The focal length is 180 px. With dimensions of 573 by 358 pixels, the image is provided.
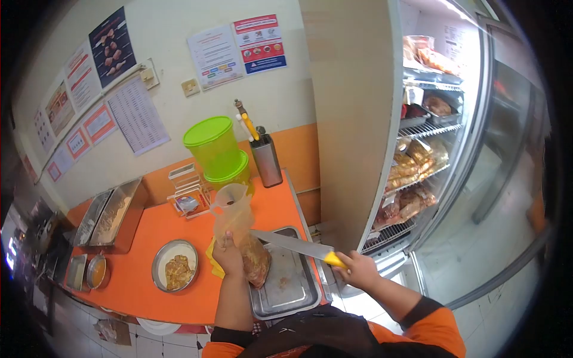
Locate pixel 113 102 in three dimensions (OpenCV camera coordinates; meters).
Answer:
(-0.920, -0.429, 0.666)

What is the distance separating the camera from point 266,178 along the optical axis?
0.873 metres

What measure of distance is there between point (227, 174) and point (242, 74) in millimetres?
482

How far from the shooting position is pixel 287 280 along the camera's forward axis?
20.75 inches

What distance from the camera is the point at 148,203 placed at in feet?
3.421

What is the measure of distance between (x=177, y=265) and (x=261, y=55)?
0.985 meters

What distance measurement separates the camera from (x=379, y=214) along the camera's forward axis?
66.5 centimetres

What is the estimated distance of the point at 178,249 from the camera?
0.626m

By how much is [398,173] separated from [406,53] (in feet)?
1.241

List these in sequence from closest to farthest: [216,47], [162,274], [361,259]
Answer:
[361,259] < [162,274] < [216,47]

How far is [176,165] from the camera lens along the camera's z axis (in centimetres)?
102.0

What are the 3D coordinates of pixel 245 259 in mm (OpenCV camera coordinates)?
(-84, 232, 481)

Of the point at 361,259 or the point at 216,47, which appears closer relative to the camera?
the point at 361,259

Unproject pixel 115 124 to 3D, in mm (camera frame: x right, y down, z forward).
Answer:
(-922, -310, 721)

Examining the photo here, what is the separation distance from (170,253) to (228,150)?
19.27 inches

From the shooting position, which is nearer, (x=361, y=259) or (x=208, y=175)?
(x=361, y=259)

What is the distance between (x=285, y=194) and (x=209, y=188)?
0.378 m

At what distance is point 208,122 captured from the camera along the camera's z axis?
0.668 metres

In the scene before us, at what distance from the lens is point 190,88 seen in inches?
29.30

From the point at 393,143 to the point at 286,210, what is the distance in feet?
1.763

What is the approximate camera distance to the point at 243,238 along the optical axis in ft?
1.600

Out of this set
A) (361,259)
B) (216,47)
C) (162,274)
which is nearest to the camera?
(361,259)
